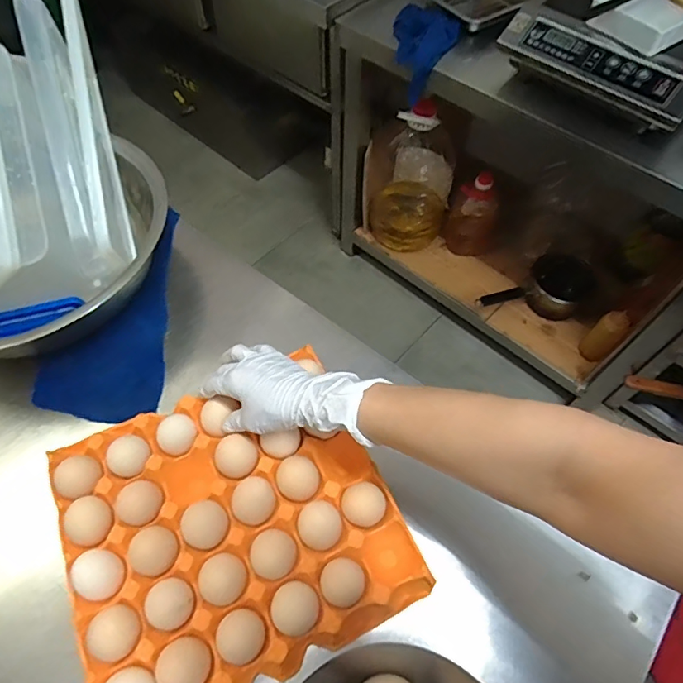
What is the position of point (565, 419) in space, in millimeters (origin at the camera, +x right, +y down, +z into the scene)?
(137, 48, 302)

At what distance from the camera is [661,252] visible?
135.2 cm

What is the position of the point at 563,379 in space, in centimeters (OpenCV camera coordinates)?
(60.1, 10.2, 133.5)

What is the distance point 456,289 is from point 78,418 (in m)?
1.09

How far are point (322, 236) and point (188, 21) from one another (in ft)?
2.53

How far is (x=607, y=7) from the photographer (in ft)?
2.63

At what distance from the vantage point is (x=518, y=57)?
887mm

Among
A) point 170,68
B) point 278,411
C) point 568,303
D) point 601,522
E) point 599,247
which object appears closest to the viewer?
point 601,522

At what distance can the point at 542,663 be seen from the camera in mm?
447

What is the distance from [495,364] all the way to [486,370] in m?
0.04

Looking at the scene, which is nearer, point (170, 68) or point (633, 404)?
point (633, 404)

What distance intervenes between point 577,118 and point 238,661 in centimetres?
100.4

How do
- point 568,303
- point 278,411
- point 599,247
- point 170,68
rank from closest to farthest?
point 278,411 → point 568,303 → point 599,247 → point 170,68

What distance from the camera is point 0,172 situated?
47.9cm

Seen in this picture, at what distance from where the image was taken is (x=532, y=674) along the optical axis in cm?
44.1

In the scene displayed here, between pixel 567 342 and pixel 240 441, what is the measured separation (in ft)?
3.76

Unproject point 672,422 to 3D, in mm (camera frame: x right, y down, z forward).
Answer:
(856, 210, 1275)

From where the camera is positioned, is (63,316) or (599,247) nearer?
(63,316)

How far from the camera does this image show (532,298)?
52.78 inches

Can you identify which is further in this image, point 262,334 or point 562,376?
point 562,376

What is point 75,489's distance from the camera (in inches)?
18.85

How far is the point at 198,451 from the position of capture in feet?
1.63

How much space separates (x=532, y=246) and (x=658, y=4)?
0.74 meters
